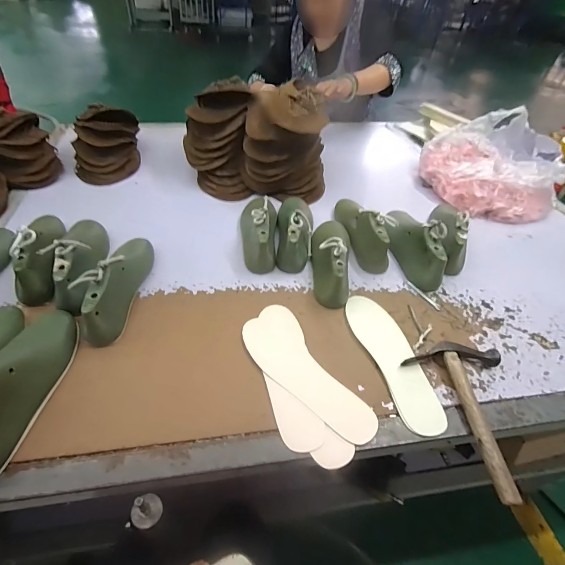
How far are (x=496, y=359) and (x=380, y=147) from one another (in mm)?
859

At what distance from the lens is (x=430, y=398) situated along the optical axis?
498 mm

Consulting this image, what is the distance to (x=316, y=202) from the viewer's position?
2.922ft

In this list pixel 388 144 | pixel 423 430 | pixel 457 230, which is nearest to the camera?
pixel 423 430

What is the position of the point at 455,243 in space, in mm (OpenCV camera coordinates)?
(349, -77, 694)

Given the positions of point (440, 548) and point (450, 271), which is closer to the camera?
point (450, 271)

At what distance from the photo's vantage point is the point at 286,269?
678 mm

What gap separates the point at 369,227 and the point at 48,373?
2.063 feet

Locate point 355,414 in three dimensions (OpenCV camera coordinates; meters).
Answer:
(0.105, 0.192, 0.473)

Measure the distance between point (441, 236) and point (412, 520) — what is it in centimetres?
87.4

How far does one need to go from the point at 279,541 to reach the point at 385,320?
45.8 cm

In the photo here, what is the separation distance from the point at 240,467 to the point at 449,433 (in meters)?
0.30

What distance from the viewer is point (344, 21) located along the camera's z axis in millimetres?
1204

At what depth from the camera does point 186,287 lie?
62.8 centimetres

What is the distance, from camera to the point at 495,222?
0.89m

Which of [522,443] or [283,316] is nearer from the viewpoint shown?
[283,316]

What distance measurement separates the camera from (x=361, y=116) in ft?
4.71

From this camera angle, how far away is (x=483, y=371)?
0.55 meters

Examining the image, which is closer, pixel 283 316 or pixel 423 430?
pixel 423 430

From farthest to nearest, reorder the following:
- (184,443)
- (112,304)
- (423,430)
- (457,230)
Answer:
(457,230) > (112,304) > (423,430) > (184,443)

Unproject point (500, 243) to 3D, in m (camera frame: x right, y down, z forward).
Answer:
(0.515, -0.089, 0.820)

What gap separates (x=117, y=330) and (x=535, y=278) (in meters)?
0.85

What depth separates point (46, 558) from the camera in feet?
1.99
